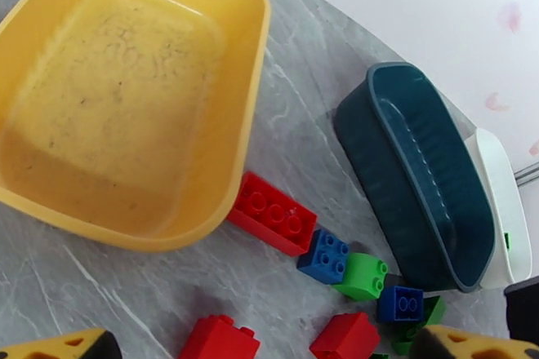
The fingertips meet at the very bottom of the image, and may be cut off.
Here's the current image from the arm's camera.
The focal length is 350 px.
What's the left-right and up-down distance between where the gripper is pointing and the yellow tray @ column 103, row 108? 5 inches to the left and 1 inch up to line up with the yellow tray @ column 103, row 108.
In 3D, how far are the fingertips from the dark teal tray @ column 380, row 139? That's about 9 inches.
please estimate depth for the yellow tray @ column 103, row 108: Roughly 8 inches from the viewpoint.
